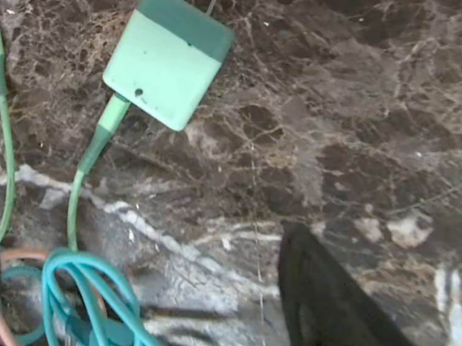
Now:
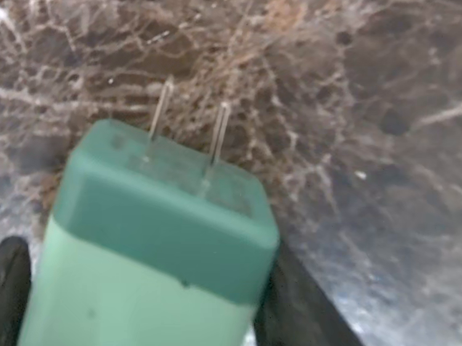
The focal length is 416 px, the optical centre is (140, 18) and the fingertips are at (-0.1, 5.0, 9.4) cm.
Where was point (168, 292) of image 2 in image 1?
[182, 47]
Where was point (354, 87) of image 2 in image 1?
out of view
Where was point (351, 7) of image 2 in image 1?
out of view
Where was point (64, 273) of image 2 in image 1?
[135, 33]
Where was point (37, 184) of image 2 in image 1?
[101, 17]
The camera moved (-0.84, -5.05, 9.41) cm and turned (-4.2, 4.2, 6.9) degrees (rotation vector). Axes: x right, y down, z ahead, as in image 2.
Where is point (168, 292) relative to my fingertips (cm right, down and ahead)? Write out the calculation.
In image 1: (182, 47)
Lens distortion: small
With the camera's turn undone = (182, 47) rotated by (4.2, -4.2, -6.9) degrees = (153, 13)
Shift in y = 13 - 292 = -279 px
Pixels from centre = 13 - 18 = -5 px
Depth = (focal length · move down - pixels from centre · move ahead) / shift = (416 · (-5.05) - (-5) · 9.41) / (-279) = (-2100.8 - (-47.05)) / (-279) = -2053.75 / (-279) = 7.4 cm
Right of the camera ≈ 0.5 cm
Down from the camera ≈ 4.6 cm
From the fingertips = (right, down, depth) - fingertips = (0.5, 4.6, 7.4) - (-0.1, 5.0, 9.4) = (0.6, -0.4, -2.0) cm
Between the fingers? maybe
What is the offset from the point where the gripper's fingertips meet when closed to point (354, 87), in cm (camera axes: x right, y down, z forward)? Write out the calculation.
In image 1: out of view, so can't triangulate
Depth by eye ≈ 9.4 cm
Right of the camera = (x - centre x) · depth / focal length = (354 - 140) · 9.4 / 416 = 4.8 cm
Down from the camera = (y - centre y) · depth / focal length = (87 - 18) · 9.4 / 416 = 1.6 cm
From the fingertips = (right, down, depth) - fingertips = (4.8, 1.6, 9.4) - (-0.1, 5.0, 9.4) = (4.9, -3.4, 0.0) cm
Between the fingers? no
